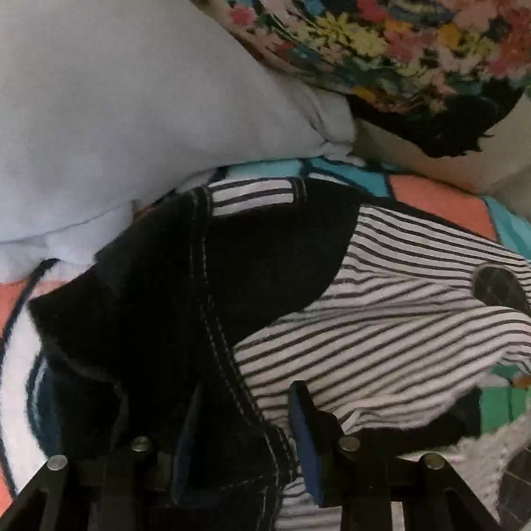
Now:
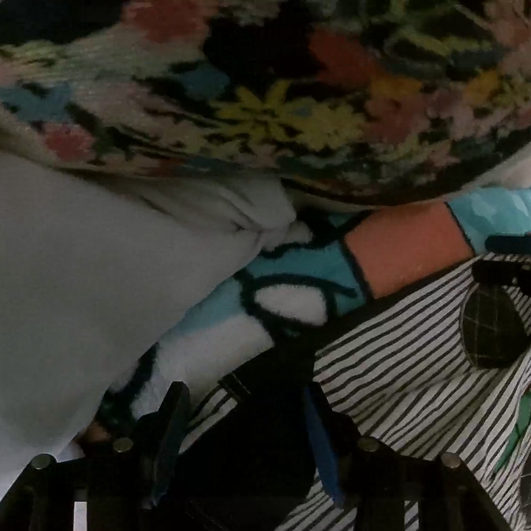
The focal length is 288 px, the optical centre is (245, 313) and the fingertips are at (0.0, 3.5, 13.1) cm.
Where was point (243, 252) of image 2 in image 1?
[309, 143]
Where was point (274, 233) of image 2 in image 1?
[336, 148]
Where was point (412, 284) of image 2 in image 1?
[434, 216]
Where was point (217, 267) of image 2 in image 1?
[290, 138]
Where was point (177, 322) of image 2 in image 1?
[253, 161]
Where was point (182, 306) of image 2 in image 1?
[262, 151]
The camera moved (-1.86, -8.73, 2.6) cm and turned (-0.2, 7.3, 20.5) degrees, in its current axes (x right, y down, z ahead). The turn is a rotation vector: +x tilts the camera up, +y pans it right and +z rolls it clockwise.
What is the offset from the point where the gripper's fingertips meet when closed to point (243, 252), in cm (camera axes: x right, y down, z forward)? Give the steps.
In image 1: (309, 143)
Lens distortion: too large to triangulate
Depth ~ 13.6 cm
Right of the camera = (x - centre x) * depth / focal length = (243 - 245) * 13.6 / 288 = -0.1 cm
Down from the camera = (y - centre y) * depth / focal length = (252 - 313) * 13.6 / 288 = -2.9 cm
Offset = (right, down, depth) - fingertips = (-0.1, -2.9, 13.6) - (0.0, 3.5, 13.1) = (-0.1, -6.4, 0.5) cm
Would the fingertips close on that exact spot? no
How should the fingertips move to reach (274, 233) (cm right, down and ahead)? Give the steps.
In image 1: (336, 148)
Lens distortion: too large to triangulate
Depth ~ 14.9 cm
Right of the camera = (x - centre x) * depth / focal length = (274 - 245) * 14.9 / 288 = 1.5 cm
Down from the camera = (y - centre y) * depth / focal length = (233 - 313) * 14.9 / 288 = -4.1 cm
Offset = (right, down, depth) - fingertips = (1.5, -4.1, 14.9) - (0.0, 3.5, 13.1) = (1.5, -7.6, 1.8) cm
Would the fingertips close on that exact spot? no
